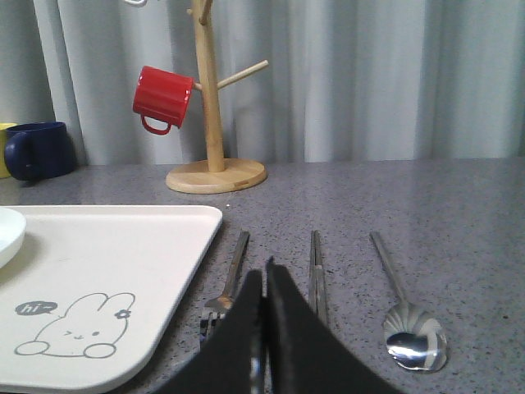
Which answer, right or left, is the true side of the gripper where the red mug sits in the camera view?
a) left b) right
a
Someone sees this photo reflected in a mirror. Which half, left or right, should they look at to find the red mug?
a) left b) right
b
